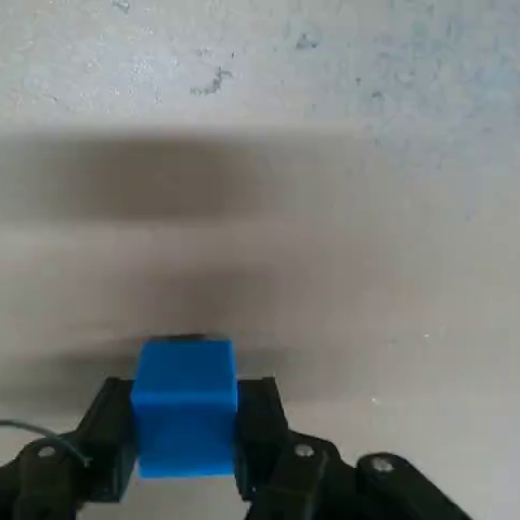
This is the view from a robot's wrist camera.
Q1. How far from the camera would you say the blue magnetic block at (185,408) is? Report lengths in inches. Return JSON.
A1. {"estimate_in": 4.9}

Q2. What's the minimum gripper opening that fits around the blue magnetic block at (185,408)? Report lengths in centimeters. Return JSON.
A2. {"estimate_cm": 3.1}

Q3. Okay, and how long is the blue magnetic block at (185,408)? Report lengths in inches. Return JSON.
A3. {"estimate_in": 1.8}

